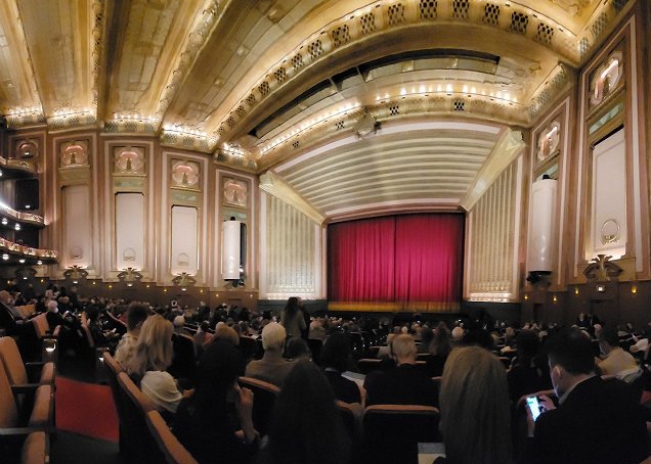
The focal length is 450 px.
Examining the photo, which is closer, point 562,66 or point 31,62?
point 562,66

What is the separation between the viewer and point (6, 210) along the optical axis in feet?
47.6

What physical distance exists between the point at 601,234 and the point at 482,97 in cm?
579

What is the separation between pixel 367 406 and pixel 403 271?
16585mm

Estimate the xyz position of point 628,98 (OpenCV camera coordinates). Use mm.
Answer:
(4988, -2193, 7472)

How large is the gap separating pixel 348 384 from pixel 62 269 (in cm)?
1589

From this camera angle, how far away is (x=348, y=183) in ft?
55.0

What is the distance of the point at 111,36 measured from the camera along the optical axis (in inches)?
420

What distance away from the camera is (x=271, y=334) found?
2881 millimetres

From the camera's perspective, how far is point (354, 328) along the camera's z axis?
8.47 metres

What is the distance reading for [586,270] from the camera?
27.9 ft

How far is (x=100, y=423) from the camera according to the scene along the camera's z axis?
3869mm

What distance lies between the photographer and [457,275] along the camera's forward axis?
17441 millimetres

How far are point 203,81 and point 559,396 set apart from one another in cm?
1286

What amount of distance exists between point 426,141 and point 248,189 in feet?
24.3

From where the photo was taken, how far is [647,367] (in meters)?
4.33

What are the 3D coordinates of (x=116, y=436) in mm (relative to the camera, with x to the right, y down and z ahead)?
(-1649, 1617, 3531)

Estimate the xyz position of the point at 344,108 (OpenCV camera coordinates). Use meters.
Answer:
(0.61, -3.95, 14.56)

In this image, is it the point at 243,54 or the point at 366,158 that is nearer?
the point at 243,54

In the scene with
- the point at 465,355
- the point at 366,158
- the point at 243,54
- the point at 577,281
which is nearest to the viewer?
the point at 465,355

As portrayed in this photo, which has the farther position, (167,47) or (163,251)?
(163,251)

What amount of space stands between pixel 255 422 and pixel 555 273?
30.7 feet

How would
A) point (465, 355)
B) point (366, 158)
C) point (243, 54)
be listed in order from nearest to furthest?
point (465, 355), point (243, 54), point (366, 158)
